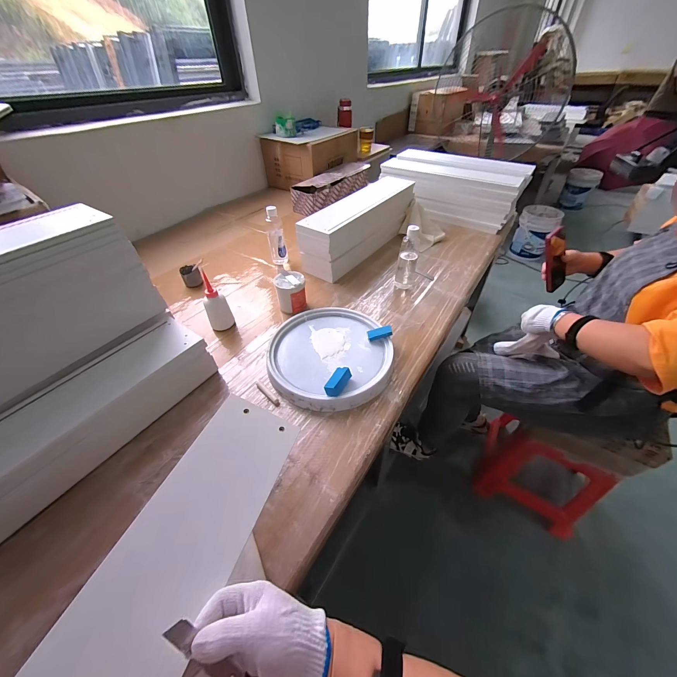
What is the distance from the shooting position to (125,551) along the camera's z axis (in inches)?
12.61

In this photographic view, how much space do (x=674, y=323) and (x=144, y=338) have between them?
0.989m

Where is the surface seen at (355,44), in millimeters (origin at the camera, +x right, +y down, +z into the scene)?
(105, -1793, 1751)

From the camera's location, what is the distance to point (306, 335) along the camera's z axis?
2.377 feet

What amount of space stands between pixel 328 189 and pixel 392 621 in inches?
66.11

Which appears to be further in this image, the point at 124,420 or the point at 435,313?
the point at 435,313

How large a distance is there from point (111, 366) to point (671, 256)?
1.167 metres

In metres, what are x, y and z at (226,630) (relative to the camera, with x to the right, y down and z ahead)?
(-0.106, 0.275, 0.271)

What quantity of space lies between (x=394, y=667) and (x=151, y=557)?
286 millimetres

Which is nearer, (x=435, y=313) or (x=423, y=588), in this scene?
(x=435, y=313)

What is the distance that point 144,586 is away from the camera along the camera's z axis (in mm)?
323

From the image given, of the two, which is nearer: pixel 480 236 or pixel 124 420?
pixel 124 420

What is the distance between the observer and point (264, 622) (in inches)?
10.95

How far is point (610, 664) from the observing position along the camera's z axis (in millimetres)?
889

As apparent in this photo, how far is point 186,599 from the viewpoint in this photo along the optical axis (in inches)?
13.90

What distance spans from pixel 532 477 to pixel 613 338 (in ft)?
3.303

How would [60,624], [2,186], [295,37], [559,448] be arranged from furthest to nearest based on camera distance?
1. [295,37]
2. [559,448]
3. [2,186]
4. [60,624]

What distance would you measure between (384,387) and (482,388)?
0.312 metres

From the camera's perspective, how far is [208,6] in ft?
3.951

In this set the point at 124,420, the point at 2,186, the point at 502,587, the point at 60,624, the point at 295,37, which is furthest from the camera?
the point at 295,37

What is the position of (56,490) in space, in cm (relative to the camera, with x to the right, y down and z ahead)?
(-46.9, 25.3, 47.7)

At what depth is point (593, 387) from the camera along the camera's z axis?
67.6 cm

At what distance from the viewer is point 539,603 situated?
0.984 m
